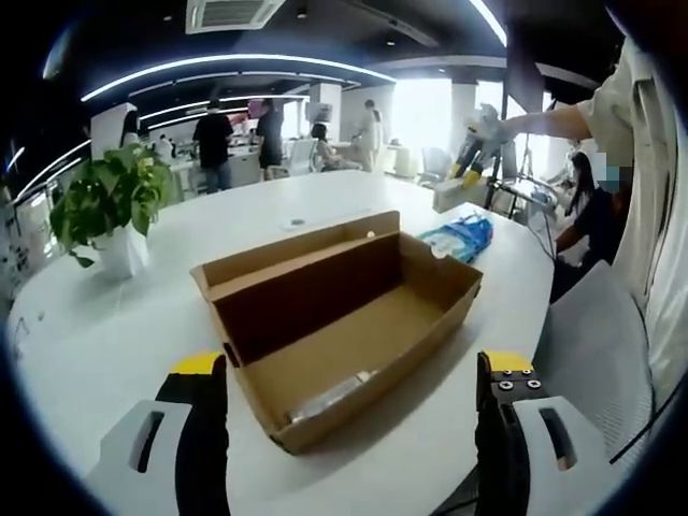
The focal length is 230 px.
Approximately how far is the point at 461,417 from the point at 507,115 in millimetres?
1345

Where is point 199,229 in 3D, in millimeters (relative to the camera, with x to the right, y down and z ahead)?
(-449, -78, 555)

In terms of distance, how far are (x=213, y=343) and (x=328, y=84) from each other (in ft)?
21.814

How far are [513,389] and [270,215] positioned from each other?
678 mm

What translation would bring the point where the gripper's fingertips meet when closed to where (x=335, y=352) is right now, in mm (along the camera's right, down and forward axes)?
(-17, 67, 135)

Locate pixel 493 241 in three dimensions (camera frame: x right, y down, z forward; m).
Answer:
(0.403, -0.042, 0.557)

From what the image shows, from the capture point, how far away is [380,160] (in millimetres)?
4008

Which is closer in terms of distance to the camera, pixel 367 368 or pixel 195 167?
pixel 367 368

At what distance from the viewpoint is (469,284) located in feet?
0.913

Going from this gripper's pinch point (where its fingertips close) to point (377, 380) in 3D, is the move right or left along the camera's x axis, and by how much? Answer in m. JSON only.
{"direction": "right", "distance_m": 0.023}

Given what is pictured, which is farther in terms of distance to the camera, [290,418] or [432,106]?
[432,106]

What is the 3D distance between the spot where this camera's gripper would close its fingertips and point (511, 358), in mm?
91

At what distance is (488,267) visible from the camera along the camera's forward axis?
0.443 meters

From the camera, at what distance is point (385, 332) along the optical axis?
290 mm

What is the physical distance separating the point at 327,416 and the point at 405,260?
0.272 meters

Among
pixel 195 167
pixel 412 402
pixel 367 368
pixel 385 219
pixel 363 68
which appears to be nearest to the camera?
pixel 412 402

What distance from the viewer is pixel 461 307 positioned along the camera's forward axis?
0.239 meters

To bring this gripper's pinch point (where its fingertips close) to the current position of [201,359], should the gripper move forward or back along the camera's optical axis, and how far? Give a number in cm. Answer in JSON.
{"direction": "back", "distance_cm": 4.2}

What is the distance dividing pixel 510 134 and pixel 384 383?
552 millimetres

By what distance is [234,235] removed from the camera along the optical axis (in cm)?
52.2

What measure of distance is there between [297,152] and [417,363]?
2721mm

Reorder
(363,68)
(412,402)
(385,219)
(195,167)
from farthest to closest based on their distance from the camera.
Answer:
(363,68)
(195,167)
(385,219)
(412,402)

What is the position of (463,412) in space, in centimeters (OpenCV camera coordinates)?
(12.3, 17.2, 18.4)

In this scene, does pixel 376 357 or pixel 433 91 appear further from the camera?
pixel 433 91

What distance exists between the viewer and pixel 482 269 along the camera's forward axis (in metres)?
0.433

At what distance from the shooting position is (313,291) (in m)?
0.282

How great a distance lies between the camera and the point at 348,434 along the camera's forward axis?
171mm
